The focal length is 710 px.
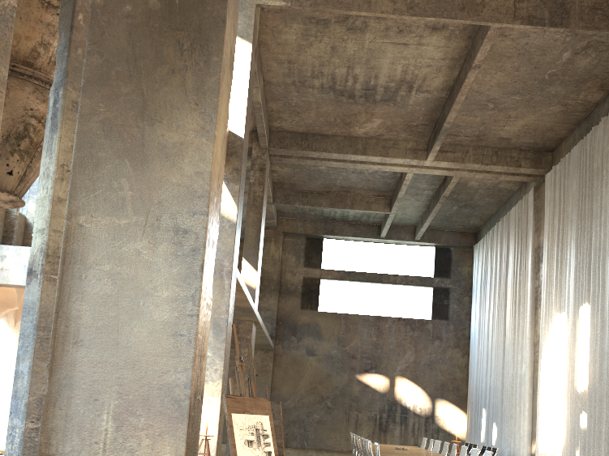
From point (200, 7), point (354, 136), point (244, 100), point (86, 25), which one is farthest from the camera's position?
point (354, 136)

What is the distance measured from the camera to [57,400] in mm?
5229

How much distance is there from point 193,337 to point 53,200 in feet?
7.61

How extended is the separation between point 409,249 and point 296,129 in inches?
1531

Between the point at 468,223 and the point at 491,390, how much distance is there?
24.1ft

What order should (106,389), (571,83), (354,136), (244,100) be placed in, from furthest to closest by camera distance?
1. (354,136)
2. (571,83)
3. (244,100)
4. (106,389)

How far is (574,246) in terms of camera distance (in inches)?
693

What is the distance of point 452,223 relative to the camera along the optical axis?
28.7m

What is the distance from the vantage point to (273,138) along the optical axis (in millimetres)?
20877

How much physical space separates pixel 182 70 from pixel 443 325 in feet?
80.6

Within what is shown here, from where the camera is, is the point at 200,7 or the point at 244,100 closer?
the point at 200,7

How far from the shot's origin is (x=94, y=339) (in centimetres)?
535

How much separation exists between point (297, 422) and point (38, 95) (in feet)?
71.8

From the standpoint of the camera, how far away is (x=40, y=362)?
21.1 ft

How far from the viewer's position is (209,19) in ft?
19.7

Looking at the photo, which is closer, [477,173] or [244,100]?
[244,100]

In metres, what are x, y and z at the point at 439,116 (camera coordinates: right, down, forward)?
(3.52, -2.87, 18.98)

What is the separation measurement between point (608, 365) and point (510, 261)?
9.00 meters

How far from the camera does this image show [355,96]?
60.4 feet

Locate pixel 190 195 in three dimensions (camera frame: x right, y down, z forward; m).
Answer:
(-0.88, -0.24, 5.63)

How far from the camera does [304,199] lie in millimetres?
26059

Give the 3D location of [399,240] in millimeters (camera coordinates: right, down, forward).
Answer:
(3922, 550, 29564)

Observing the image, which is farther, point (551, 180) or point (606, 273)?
point (551, 180)
